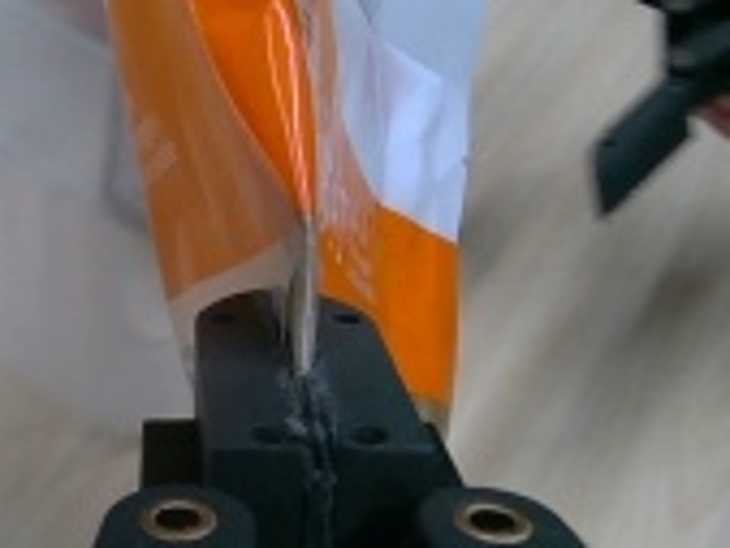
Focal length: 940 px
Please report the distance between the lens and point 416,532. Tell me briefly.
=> Point 416,532 sits 7.4 cm from the camera.
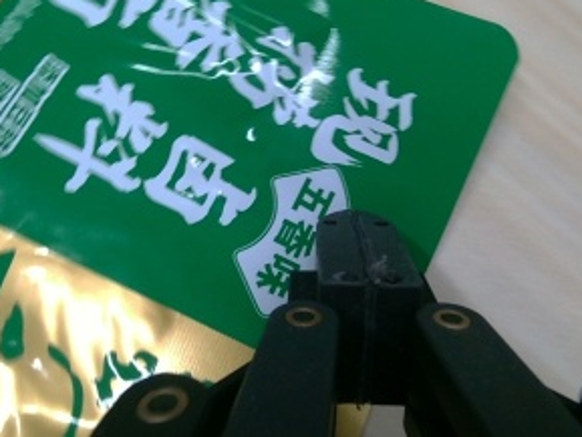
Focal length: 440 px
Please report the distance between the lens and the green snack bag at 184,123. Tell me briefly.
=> The green snack bag at 184,123 sits 13.1 cm from the camera.
